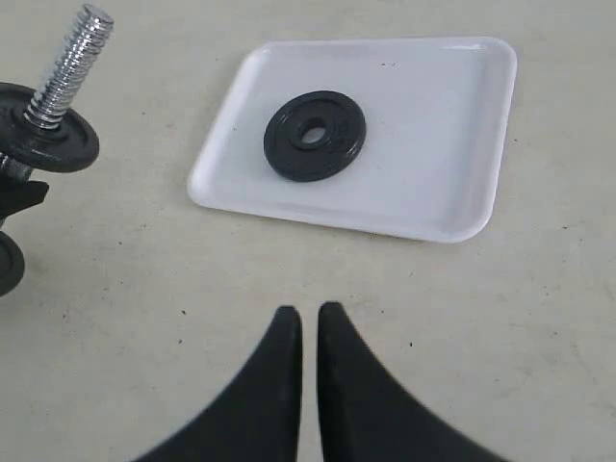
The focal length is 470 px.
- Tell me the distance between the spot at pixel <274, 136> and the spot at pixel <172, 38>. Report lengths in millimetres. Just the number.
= 240
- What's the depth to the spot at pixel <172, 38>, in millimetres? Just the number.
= 569
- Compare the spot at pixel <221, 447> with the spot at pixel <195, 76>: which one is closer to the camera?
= spot at pixel <221, 447>
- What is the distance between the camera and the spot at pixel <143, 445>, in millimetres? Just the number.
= 338
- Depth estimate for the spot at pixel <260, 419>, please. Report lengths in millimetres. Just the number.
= 70
